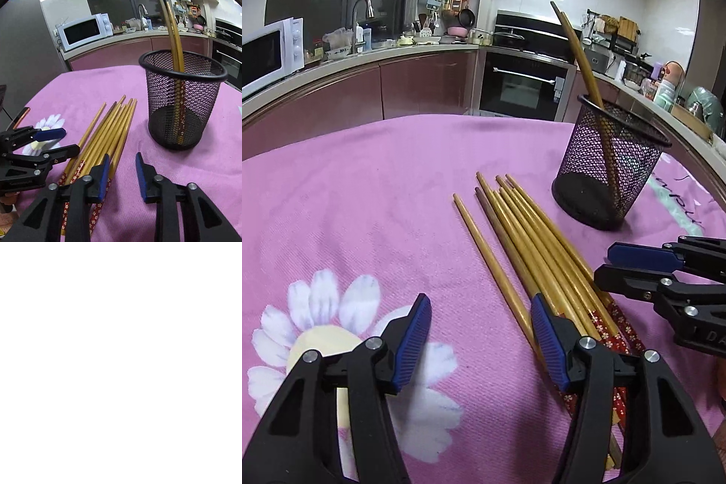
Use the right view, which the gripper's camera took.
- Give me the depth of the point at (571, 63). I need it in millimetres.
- 1493 millimetres.
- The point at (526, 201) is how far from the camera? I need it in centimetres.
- 17.6 centimetres.
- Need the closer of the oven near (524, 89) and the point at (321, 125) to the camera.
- The point at (321, 125).
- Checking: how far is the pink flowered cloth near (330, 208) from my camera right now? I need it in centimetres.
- 14.7 centimetres.
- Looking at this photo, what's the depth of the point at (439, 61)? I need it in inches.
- 43.5 inches.
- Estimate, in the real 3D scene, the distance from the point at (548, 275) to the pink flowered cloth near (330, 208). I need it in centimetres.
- 16.3 centimetres.
